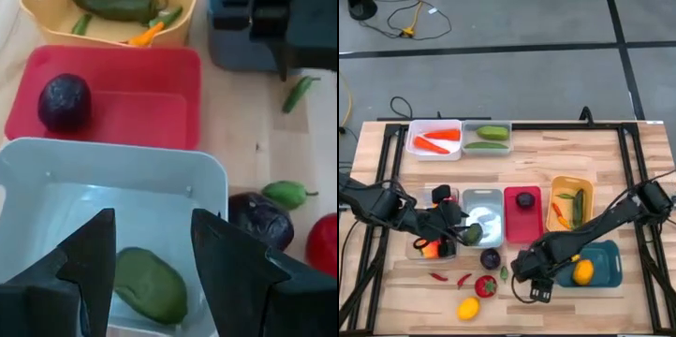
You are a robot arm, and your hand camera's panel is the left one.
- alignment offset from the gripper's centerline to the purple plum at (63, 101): 75 mm left / 16 mm up
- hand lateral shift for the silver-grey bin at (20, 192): 113 mm left
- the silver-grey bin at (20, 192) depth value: 293 mm
